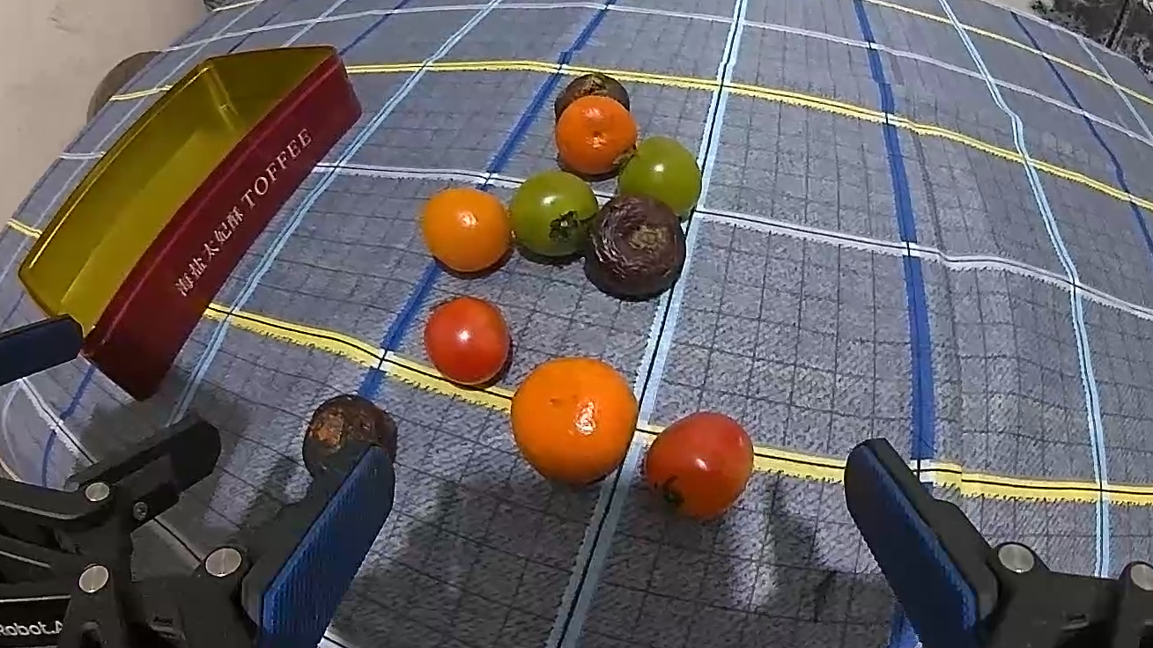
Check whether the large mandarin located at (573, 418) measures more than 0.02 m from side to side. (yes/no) yes
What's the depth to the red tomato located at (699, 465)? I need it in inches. approximately 6 in
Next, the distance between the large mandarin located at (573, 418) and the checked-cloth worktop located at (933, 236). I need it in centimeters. approximately 19 cm
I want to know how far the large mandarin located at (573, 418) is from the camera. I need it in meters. approximately 0.15 m
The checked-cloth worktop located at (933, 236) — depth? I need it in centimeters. approximately 23 cm
